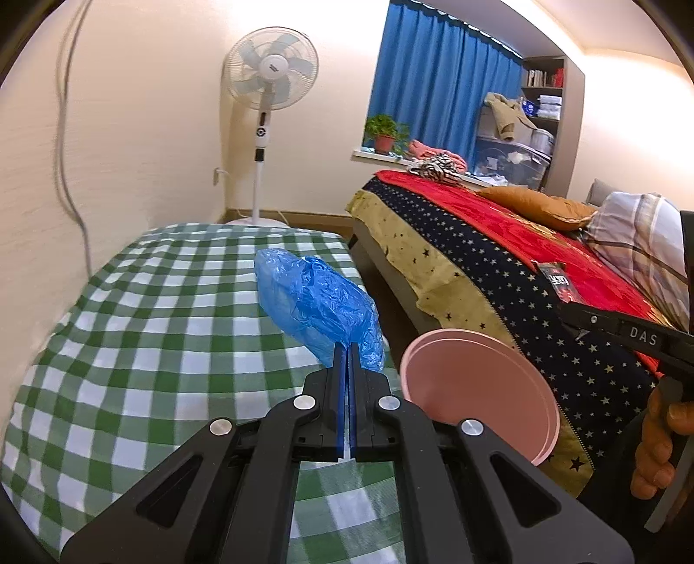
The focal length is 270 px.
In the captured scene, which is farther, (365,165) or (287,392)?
(365,165)

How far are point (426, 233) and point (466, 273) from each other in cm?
20.0

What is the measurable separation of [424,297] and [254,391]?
1.535ft

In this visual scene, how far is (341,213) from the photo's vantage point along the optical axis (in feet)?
5.528

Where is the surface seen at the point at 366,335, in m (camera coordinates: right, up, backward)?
(0.010, -0.026, -0.133)

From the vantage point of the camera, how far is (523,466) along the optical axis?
0.046m

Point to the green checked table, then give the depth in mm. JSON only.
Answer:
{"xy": [152, 326], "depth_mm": 269}

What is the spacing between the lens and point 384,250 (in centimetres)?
89.2

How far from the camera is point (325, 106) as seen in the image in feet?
4.207

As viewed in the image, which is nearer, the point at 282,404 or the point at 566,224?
the point at 282,404

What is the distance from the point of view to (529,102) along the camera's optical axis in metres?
1.785

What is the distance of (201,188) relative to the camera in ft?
3.041

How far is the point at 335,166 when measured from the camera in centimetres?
150.4

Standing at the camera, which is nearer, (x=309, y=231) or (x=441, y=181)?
(x=309, y=231)

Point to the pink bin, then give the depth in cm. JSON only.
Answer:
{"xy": [473, 395], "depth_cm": 41.0}

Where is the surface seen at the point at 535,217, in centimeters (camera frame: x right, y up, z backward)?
(65.7, 23.3, -74.7)

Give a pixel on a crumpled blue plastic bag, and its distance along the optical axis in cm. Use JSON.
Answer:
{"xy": [317, 304], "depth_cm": 12.6}

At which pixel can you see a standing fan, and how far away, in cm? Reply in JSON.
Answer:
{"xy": [267, 113], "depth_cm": 107.0}

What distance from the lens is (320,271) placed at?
0.463 ft

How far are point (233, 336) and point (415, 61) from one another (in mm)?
2548

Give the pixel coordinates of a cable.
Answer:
(60,175)

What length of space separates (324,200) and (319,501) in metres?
1.611
